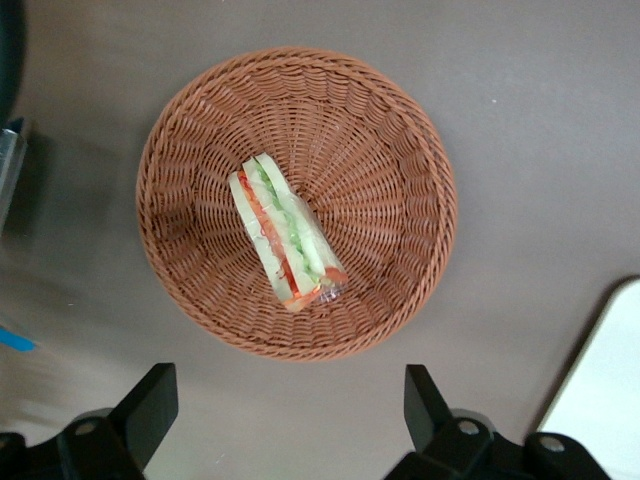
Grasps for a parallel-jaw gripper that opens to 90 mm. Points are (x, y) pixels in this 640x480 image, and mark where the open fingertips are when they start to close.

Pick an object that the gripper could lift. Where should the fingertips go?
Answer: [[258, 277], [336, 239]]

